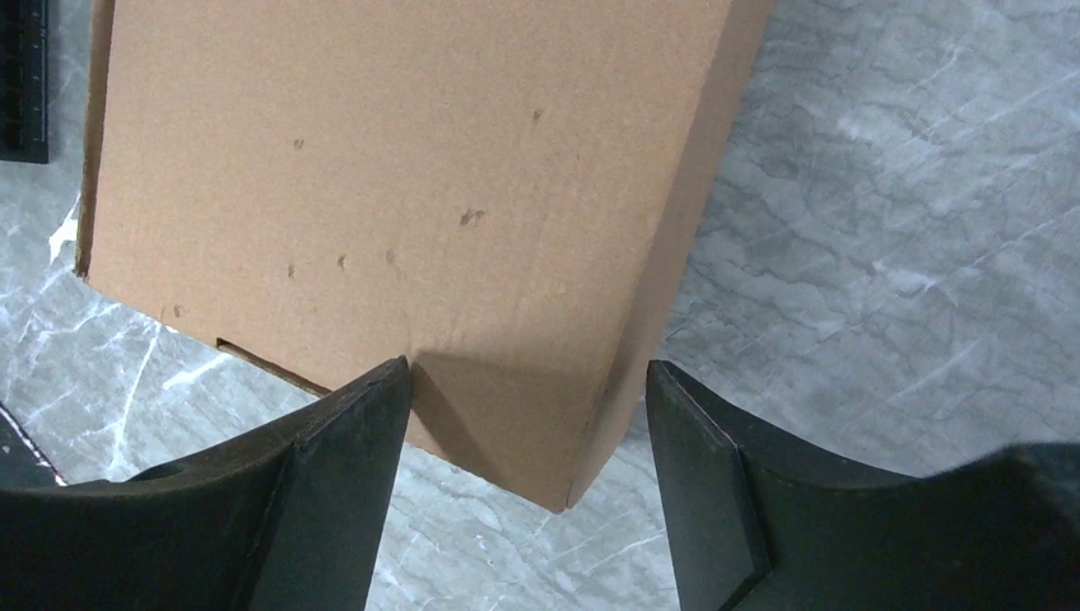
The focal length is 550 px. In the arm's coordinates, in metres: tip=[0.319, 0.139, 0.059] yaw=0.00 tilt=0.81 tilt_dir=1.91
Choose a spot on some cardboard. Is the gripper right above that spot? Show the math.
Cardboard: pixel (399, 177)
Spot straight below the gripper: (528, 372)
Offset right in the image: about -0.031 m
Offset up in the image: about 0.052 m
Image right, in the arm's axes = (cos(yaw), sin(yaw)) = (cos(0.00), sin(0.00)) = (1.000, 0.000)
Image up, in the arm's axes = (-sin(yaw), cos(yaw)) = (0.000, 1.000)
Move = offset right * image right + offset up * image up = -0.031 * (1.000, 0.000) + 0.052 * (0.000, 1.000) = (-0.031, 0.052) m
Goal = tip + move = (0.319, 0.139) + (-0.031, 0.052) = (0.288, 0.191) m
Length of the move = sqrt((-0.031)^2 + 0.052^2) = 0.061 m
Lined up (within 0.02 m)? 0.061 >= 0.02, so no
